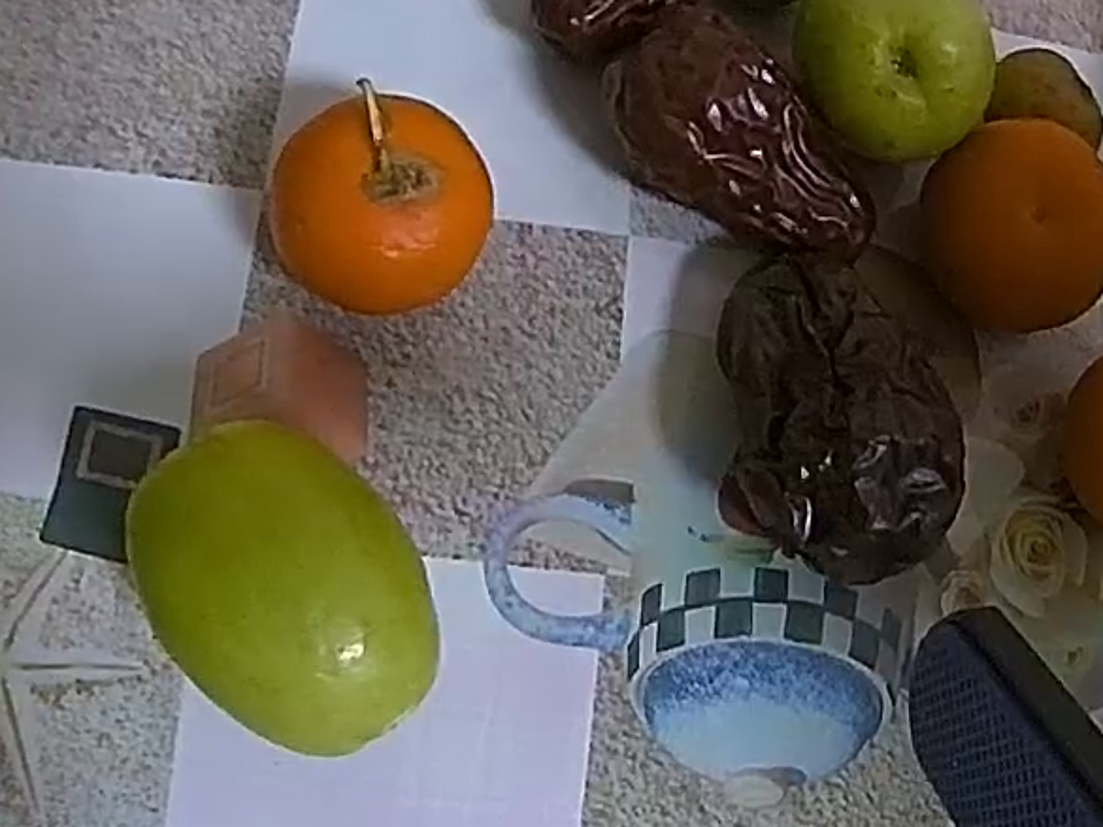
If a sheet were pulled sideways across the picture so it covered the orange seen at (1022, 206) before the green fruit seen at (279, 579), which side would it come from, right or left?
Right.

Starting at the orange seen at (1022, 206) in the picture, which horizontal direction leads toward the green fruit seen at (279, 579), right or left?
Left.

If a horizontal line sweeps down the photo from its top edge, which would it touch first, the green fruit seen at (279, 579) or the orange seen at (1022, 206)?
The orange.

